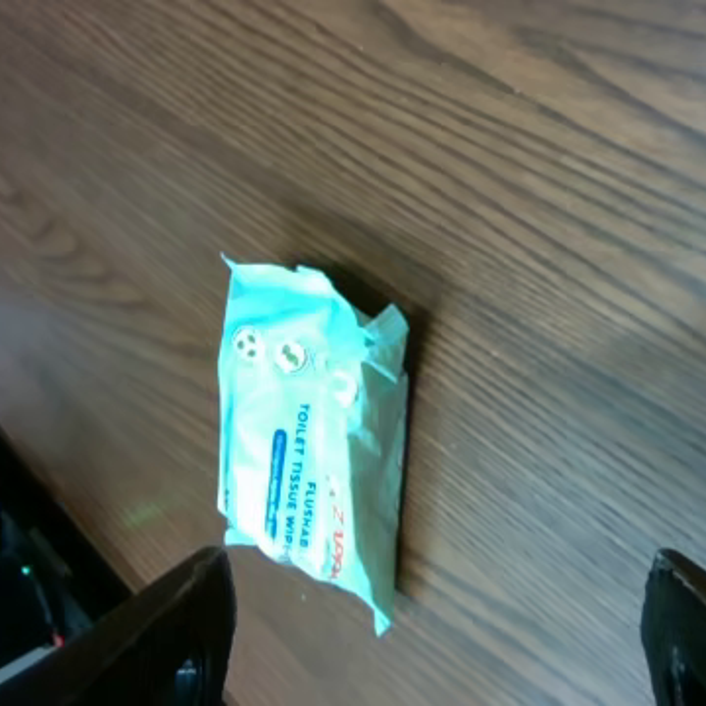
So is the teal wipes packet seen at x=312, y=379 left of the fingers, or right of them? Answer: Left for the teal wipes packet.
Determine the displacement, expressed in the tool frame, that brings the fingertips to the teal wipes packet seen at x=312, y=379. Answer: It's 0.041 m to the left, 0.024 m down and 0.113 m forward.
